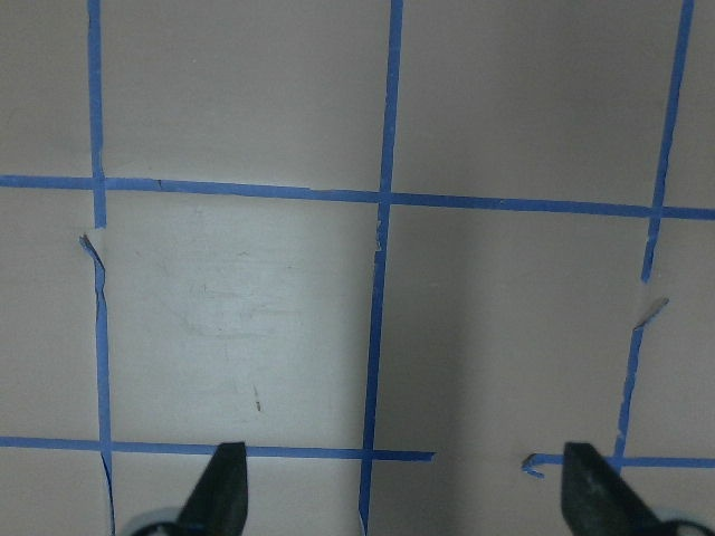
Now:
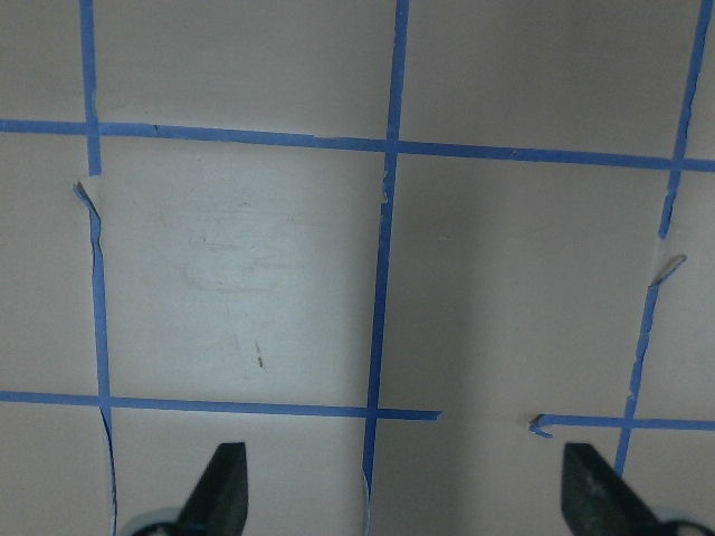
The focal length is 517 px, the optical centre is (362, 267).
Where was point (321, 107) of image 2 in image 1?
[316, 162]
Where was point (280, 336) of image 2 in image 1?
[278, 380]
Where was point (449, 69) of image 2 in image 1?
[438, 126]
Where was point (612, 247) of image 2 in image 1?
[597, 291]
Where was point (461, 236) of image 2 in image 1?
[452, 282]
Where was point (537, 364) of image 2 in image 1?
[529, 405]
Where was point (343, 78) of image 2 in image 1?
[337, 135]
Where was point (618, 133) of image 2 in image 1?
[599, 184]
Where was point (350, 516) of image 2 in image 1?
out of view
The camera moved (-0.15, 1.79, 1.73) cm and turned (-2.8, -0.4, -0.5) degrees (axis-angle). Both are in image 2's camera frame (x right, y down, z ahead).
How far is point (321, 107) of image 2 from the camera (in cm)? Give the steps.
In image 1: (316, 162)
Lens distortion: small
With the camera's turn undone = (316, 162) rotated by (2.8, 0.4, 0.5) degrees = (320, 135)
Disparity in y = 135 - 107 = 28 px
Pixels from centre = 135 - 267 = -132 px
Depth = (focal length * move down - pixels from centre * move ahead) / disparity = (517 * 1.79 - (-132) * 1.73) / 28 = (925.43 - (-228.36)) / 28 = 1153.79 / 28 = 41.2 cm
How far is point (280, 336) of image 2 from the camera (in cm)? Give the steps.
In image 1: (278, 380)
Lens distortion: small
With the camera's turn undone = (278, 380) rotated by (2.8, 0.4, 0.5) degrees = (282, 353)
Disparity in y = 353 - 336 = 17 px
Pixels from centre = 353 - 267 = 86 px
Depth = (focal length * move down - pixels from centre * move ahead) / disparity = (517 * 1.79 - 86 * 1.73) / 17 = (925.43 - 148.78) / 17 = 776.65 / 17 = 45.7 cm
